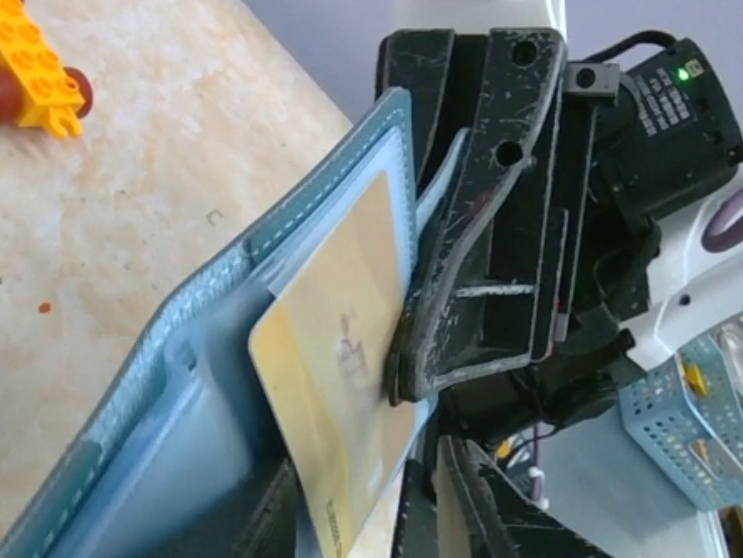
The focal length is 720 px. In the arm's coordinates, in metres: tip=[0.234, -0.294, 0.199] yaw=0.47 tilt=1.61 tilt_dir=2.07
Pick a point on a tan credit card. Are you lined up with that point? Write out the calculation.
Tan credit card: at (322, 333)
Where the gripper would land if it went straight down: (339, 478)
Gap right in the image ≈ -0.025 m
Gap up in the image ≈ 0.010 m
Image right, in the arm's axes = (cos(yaw), sin(yaw)) = (cos(0.47), sin(0.47)) = (0.892, 0.453)
Image up, in the arm's axes = (-sin(yaw), cos(yaw)) = (-0.453, 0.892)
Move = gap right × image right + gap up × image up = -0.025 × (0.892, 0.453) + 0.010 × (-0.453, 0.892) = (-0.027, -0.002) m
New position = tip + move = (0.234, -0.294) + (-0.027, -0.002) = (0.207, -0.296) m
Distance to move = √((-0.027)² + (-0.002)²) = 0.027 m
Lined up (within 0.02 m)? 0.027 ≥ 0.02, so no
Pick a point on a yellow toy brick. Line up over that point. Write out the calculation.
Yellow toy brick: at (19, 89)
Where the gripper would land if it went straight down: (339, 478)
Gap right in the image ≈ -0.096 m
Gap up in the image ≈ 0.244 m
Image right, in the arm's axes = (cos(yaw), sin(yaw)) = (cos(0.47), sin(0.47)) = (0.892, 0.453)
Image up, in the arm's axes = (-sin(yaw), cos(yaw)) = (-0.453, 0.892)
Move = gap right × image right + gap up × image up = -0.096 × (0.892, 0.453) + 0.244 × (-0.453, 0.892) = (-0.196, 0.174) m
New position = tip + move = (0.234, -0.294) + (-0.196, 0.174) = (0.038, -0.120) m
Distance to move = √((-0.196)² + 0.174²) = 0.262 m
Lined up before moving (within 0.02 m)? 0.262 ≥ 0.02, so no
